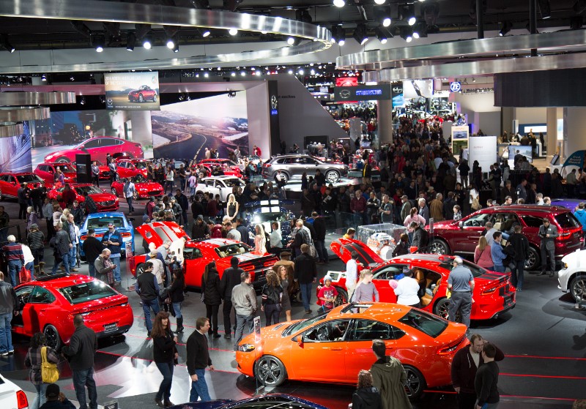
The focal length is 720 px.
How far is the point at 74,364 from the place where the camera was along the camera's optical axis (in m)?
9.98

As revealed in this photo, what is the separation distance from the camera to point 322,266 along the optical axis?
1845cm

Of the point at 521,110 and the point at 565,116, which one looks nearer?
the point at 565,116

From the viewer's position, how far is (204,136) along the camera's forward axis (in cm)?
4606

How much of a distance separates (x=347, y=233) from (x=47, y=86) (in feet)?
98.2

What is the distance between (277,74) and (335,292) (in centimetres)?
3117

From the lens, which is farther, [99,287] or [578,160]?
[578,160]

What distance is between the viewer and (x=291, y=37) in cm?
2228

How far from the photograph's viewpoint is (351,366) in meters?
10.2

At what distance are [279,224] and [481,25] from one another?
7.03 meters

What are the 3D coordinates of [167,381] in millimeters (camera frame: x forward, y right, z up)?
(9906, -1722, -2430)

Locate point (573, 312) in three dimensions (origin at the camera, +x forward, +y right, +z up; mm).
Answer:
(13938, 5404, -2077)

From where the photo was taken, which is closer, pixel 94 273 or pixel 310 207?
pixel 94 273

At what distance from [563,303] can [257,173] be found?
2255 centimetres

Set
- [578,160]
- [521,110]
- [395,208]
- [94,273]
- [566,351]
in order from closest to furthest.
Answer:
[566,351] < [94,273] < [395,208] < [578,160] < [521,110]

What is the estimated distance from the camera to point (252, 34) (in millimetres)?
32281

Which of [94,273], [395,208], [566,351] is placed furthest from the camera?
[395,208]

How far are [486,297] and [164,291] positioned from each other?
597 cm

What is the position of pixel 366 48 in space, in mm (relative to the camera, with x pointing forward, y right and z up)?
(31609, 3220, 6824)

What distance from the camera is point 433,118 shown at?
64.9 m

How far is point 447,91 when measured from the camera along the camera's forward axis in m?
59.3

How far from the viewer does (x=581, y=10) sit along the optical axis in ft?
71.5

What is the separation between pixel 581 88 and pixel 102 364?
14289 mm
